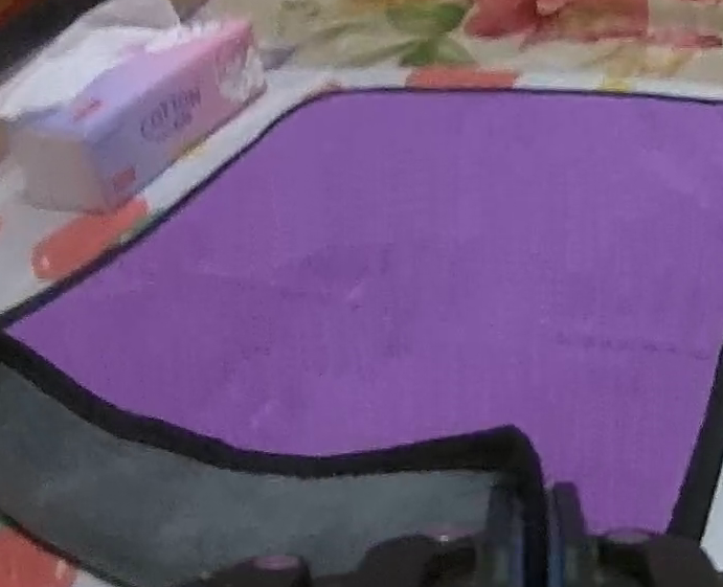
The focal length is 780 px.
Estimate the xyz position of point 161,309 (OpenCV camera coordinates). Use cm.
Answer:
(-9.1, 0.6, 34.1)

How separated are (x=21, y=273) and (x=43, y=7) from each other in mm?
624

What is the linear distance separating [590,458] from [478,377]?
0.053 metres

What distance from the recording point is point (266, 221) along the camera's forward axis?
0.379 m

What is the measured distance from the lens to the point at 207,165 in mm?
461

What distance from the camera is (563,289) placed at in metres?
0.282

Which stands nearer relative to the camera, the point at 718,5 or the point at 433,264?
the point at 433,264

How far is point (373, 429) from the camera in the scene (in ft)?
0.831

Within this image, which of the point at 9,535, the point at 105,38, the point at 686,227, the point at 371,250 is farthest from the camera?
the point at 105,38

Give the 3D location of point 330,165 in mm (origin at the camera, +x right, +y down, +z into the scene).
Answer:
(-18, -67, 408)

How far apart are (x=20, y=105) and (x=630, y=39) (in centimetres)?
42.2

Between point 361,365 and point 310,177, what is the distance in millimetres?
154

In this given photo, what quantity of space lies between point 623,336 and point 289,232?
0.170 m

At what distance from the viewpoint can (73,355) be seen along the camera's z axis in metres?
0.331

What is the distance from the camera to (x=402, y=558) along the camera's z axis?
0.091m

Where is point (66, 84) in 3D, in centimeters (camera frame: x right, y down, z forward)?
(-19.4, -13.1, 46.0)

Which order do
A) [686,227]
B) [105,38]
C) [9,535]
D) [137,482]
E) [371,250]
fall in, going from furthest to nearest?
[105,38] → [371,250] → [686,227] → [9,535] → [137,482]

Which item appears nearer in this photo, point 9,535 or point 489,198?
point 9,535

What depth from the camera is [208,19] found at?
0.799m

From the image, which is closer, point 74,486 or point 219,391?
point 74,486

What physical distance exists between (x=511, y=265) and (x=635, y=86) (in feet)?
0.593

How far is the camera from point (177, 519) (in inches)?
7.87

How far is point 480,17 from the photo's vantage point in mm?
611
